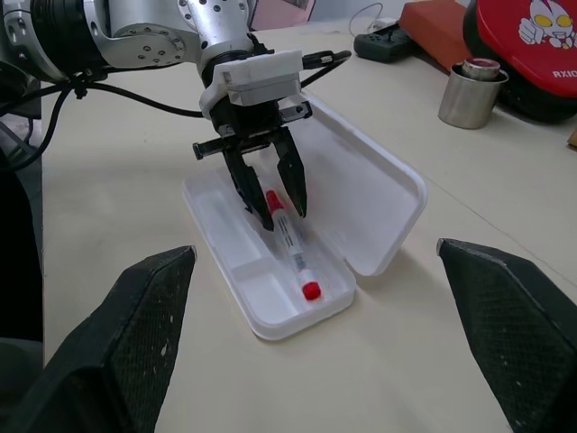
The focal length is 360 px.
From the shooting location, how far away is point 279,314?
0.28 meters

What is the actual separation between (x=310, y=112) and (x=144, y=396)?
26.3 centimetres

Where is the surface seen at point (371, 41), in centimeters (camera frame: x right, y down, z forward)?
(17.5, -35.3, 72.4)

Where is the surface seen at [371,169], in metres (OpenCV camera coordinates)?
(0.071, -0.039, 0.296)

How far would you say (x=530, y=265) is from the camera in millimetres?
74

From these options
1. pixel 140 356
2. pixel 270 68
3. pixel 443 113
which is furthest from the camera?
pixel 443 113

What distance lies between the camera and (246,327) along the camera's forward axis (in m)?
0.28

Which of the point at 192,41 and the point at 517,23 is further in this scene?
the point at 517,23

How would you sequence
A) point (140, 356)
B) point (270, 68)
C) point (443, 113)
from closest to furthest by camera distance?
point (140, 356)
point (270, 68)
point (443, 113)

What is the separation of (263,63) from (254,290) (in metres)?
0.18

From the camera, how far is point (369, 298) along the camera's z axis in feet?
0.99

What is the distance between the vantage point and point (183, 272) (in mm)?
94

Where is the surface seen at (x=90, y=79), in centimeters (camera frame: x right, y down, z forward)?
(-16.5, -11.6, 30.1)

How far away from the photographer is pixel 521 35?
562 millimetres

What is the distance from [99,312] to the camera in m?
0.07

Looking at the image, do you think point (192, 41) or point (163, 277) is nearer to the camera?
point (163, 277)

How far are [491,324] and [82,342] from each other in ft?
0.27

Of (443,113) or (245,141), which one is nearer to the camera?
(245,141)

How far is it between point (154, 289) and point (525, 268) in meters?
0.08

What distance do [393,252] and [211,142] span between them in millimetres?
169

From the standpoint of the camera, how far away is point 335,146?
32.4 cm

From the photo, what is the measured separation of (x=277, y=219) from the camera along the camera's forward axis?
1.107 feet

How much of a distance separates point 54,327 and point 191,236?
130 millimetres
